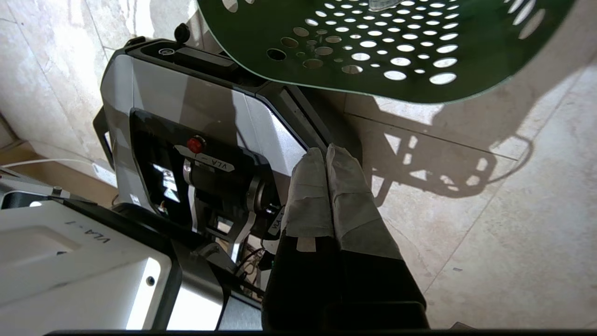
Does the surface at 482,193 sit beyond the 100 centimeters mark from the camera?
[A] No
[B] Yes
A
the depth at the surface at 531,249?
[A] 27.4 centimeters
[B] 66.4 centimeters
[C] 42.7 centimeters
B
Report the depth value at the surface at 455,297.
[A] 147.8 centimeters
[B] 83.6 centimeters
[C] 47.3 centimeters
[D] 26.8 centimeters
B
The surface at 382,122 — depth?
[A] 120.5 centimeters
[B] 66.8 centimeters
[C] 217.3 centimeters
B
